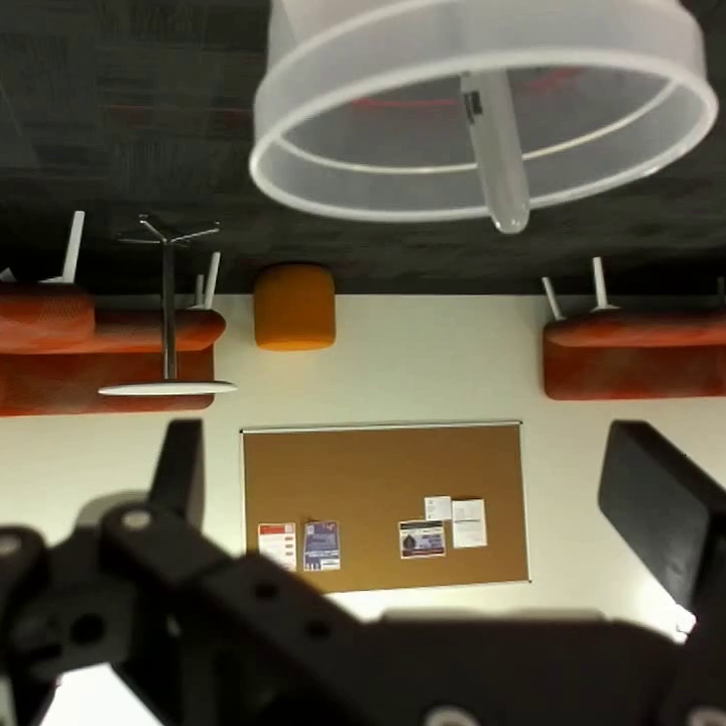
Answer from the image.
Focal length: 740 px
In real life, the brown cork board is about 1.8 m long.
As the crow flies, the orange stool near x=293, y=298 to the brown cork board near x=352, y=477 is 1.2 m.
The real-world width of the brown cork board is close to 1.0 m.
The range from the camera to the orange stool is 4.2 m.
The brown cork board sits 4.6 m from the camera.
